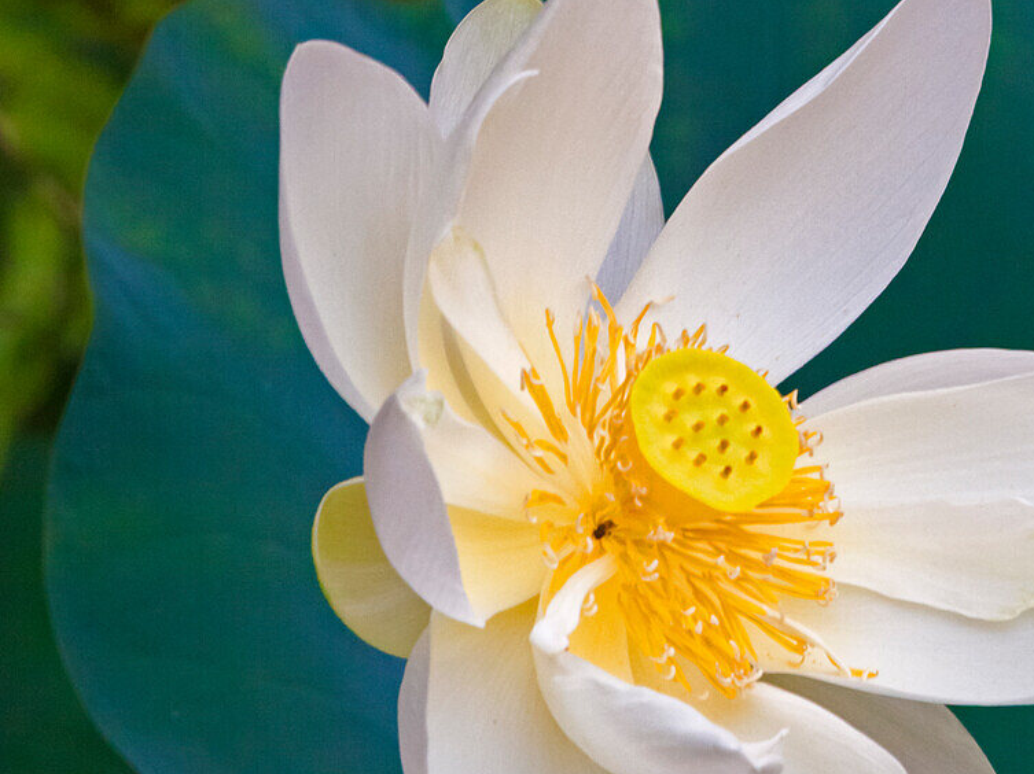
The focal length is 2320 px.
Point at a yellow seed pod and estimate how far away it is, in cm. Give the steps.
Location: (713, 428)
Edge pixels: (643, 368), (784, 487)
Span in the image = sqrt((784 - 643)^2 + (487 - 368)^2) = 185 px
True span: about 3.0 cm
Depth = focal length * true span / span in the image = 2320 * 3.0 / 185 = 37.6 cm
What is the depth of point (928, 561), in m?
0.389
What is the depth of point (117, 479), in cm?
42.8
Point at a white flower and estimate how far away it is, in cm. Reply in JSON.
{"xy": [705, 485], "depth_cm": 36.9}
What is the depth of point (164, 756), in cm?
40.4
